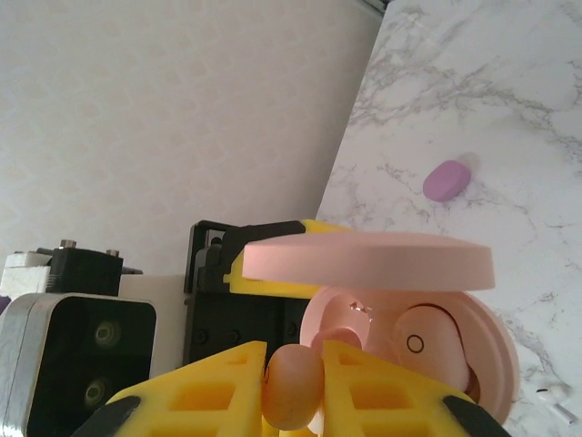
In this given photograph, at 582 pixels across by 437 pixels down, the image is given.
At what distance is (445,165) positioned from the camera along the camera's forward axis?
45.9 centimetres

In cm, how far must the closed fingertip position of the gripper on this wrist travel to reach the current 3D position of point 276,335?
7.6

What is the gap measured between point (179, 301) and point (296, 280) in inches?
4.13

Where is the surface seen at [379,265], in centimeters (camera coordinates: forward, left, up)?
(6.1, -1.5, -0.8)

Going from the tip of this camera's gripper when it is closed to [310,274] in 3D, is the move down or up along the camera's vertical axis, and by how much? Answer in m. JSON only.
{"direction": "up", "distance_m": 0.025}

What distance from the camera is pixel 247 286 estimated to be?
0.431 feet

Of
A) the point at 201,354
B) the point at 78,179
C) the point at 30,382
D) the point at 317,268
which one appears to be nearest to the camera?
the point at 317,268

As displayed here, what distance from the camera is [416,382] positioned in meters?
0.068

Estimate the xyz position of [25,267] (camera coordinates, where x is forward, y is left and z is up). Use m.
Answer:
(0.127, 0.097, -0.018)

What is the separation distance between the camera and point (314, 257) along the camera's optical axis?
0.068 meters

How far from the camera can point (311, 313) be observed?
4.36 inches

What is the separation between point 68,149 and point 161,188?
0.159 m

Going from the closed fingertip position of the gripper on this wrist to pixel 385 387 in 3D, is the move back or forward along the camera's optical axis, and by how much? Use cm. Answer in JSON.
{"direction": "back", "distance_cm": 2.4}

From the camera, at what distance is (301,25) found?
71.4 centimetres

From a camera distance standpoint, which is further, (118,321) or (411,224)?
(411,224)

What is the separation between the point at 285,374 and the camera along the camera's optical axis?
78 mm

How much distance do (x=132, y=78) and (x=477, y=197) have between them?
1.865ft

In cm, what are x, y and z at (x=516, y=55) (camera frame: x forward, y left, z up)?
(43.5, -27.8, 20.2)

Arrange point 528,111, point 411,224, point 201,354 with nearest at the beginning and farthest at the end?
point 201,354 < point 528,111 < point 411,224

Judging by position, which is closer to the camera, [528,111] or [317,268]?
[317,268]

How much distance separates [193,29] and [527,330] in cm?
66.9

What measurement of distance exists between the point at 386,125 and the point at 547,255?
1.151 feet

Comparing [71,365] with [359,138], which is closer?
[71,365]

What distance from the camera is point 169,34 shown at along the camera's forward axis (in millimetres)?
613

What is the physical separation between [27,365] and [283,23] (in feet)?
2.419

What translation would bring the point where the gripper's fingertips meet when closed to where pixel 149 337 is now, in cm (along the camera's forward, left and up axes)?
(3.5, 5.3, -0.7)

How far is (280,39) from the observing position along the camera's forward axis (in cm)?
70.1
